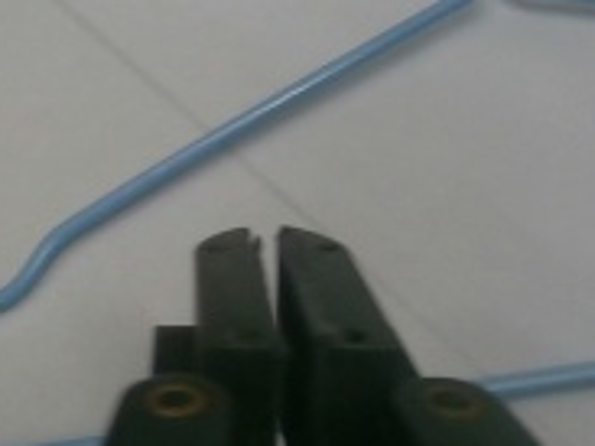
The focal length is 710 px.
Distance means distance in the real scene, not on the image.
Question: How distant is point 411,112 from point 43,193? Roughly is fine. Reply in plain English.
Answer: The segment joining point 43,193 and point 411,112 has a length of 94 millimetres.

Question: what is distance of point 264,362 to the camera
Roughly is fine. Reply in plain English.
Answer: The camera is separated from point 264,362 by 73 millimetres.

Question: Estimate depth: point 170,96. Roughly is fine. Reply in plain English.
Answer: Point 170,96 lies at roughly 185 millimetres from the camera.

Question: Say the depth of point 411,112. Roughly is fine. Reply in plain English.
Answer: The camera sees point 411,112 at a depth of 183 millimetres.

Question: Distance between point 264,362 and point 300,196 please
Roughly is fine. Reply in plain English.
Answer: Point 264,362 and point 300,196 are 101 millimetres apart.

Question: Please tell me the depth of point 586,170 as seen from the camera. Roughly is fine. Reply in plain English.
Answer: The distance from the camera to point 586,170 comes out to 177 millimetres.

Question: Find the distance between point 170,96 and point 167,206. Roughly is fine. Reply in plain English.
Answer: Straight-line distance, point 170,96 to point 167,206: 33 millimetres.

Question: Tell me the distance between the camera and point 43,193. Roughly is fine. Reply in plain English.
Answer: The z-distance from the camera to point 43,193 is 171 millimetres.

